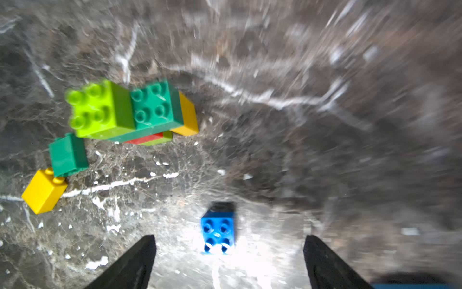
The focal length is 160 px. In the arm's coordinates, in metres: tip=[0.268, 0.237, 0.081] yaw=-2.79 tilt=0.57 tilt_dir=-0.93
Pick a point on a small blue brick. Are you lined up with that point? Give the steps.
Small blue brick: at (218, 229)
Where the gripper would land: (242, 206)
Gap right in the image ≈ -0.021 m
Gap up in the image ≈ -0.016 m
Image right, in the arm's axes = (cos(yaw), sin(yaw)) = (cos(-2.79), sin(-2.79)) = (-0.939, -0.344)
Image up, in the arm's axes = (-sin(yaw), cos(yaw)) = (0.344, -0.939)
Move = gap right · image right + gap up · image up = -0.021 · (-0.939, -0.344) + (-0.016) · (0.344, -0.939) = (0.014, 0.022) m
Target = tip + move = (0.268, 0.237) + (0.014, 0.022) = (0.282, 0.259) m
Length of the move = √(0.014² + 0.022²) = 0.026 m
Lined up (within 0.02 m)? 0.026 ≥ 0.02, so no
